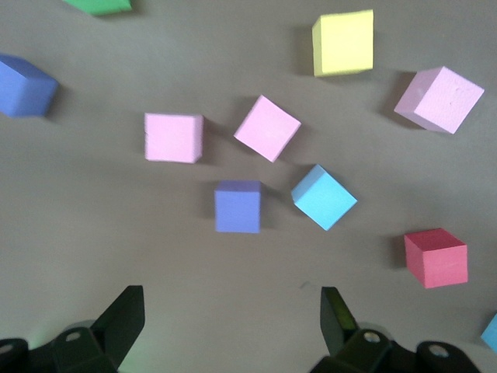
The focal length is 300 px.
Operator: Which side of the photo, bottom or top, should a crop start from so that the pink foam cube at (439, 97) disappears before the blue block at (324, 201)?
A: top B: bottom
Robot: A
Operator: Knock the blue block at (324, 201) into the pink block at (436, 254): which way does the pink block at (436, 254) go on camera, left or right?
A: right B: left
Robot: A
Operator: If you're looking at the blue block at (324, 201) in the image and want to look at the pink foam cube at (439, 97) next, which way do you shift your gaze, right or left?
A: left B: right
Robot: B
